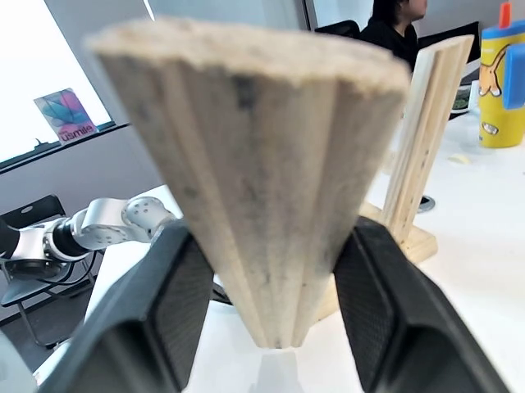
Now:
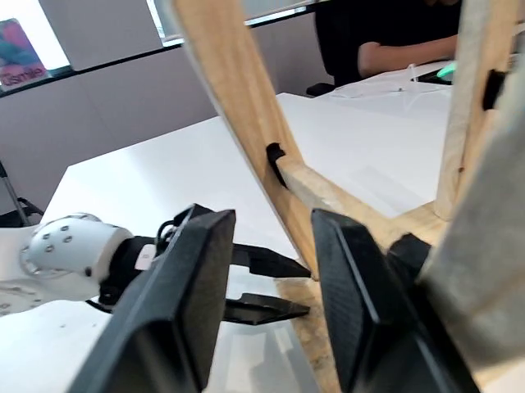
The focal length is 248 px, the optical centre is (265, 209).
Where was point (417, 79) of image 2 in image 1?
hidden
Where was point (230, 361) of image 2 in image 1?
[232, 307]
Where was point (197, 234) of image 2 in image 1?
on the gripper
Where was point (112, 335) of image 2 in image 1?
on the gripper
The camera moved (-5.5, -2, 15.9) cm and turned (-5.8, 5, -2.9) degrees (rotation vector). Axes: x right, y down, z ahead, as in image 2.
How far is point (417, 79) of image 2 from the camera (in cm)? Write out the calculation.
Same point in image 1: hidden, so can't triangulate
Estimated depth ≈ 61.5 cm
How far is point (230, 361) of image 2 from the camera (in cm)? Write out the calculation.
Same point in image 1: (232, 307)
Lens distortion: small
With the camera's turn undone = (232, 307) rotated by (5.8, -5, 2.9) degrees = (207, 278)
Disparity in y = 278 - 361 = -83 px
Pixels from centre = 278 - 209 = 69 px
Depth = (focal length · move down - pixels from centre · move ahead) / disparity = (248 · (-2) - 69 · 15.9) / (-83) = (-496 - 1097.1) / (-83) = -1593.1 / (-83) = 19.2 cm
